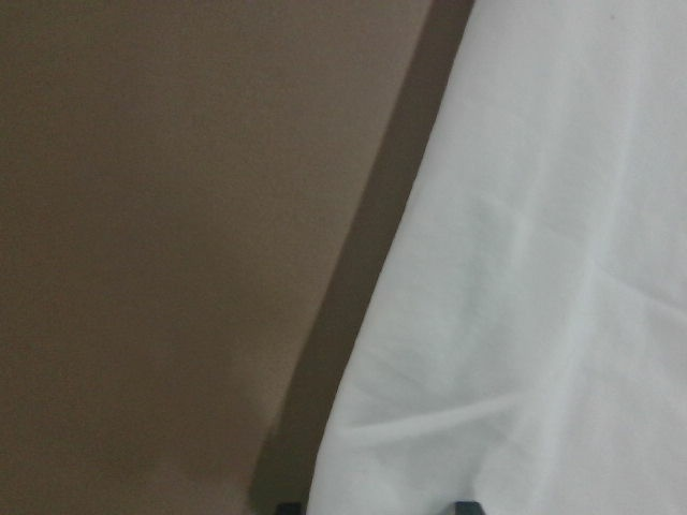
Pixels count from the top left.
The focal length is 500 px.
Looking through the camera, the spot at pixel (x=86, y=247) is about 14 cm away.
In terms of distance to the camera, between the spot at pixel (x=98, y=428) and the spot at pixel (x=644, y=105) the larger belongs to the spot at pixel (x=644, y=105).
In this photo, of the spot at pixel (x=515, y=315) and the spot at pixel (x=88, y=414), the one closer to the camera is the spot at pixel (x=88, y=414).
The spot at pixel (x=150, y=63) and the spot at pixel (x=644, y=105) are 16 cm apart.
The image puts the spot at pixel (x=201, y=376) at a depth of 14 cm.
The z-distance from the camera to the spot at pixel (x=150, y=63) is 14 cm.
